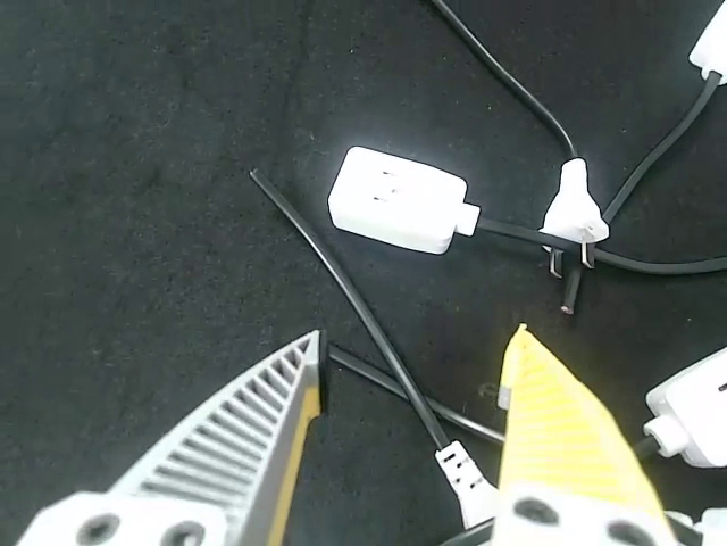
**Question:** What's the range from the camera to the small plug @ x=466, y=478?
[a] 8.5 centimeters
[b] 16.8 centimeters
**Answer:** [b]

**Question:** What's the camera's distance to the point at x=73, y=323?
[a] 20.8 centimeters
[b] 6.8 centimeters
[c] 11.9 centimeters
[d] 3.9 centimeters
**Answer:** [a]

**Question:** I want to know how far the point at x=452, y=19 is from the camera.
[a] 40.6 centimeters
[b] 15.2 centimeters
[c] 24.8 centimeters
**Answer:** [c]

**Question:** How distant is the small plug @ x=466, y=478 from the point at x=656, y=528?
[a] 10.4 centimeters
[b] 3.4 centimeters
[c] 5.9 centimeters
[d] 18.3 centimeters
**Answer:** [a]

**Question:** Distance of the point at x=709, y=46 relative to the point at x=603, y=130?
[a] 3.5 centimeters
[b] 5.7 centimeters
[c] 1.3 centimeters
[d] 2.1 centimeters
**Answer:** [b]

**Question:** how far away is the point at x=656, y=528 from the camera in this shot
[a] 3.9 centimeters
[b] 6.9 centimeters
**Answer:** [b]

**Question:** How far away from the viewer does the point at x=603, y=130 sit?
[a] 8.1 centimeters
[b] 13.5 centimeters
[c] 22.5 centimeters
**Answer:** [c]

